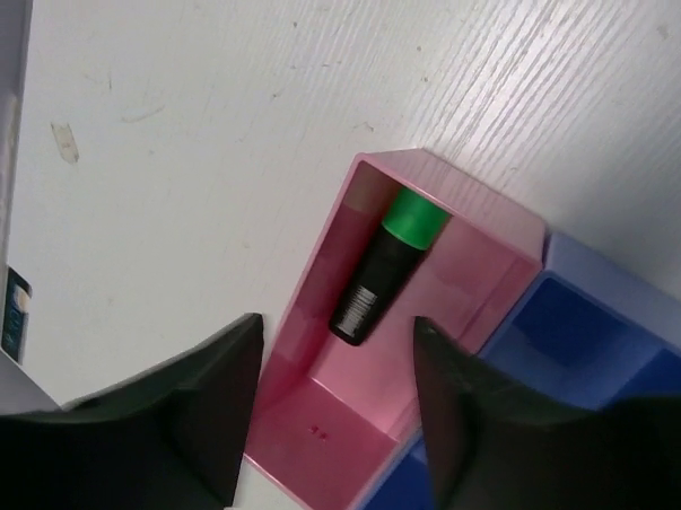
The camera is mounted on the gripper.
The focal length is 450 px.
The lateral offset of the dark blue bin at column 576, row 326 from the gripper fingertips is 11.2 centimeters right.
Laterally, the green-capped marker at column 391, row 264 lies away from the gripper tips by 2.4 centimeters right.
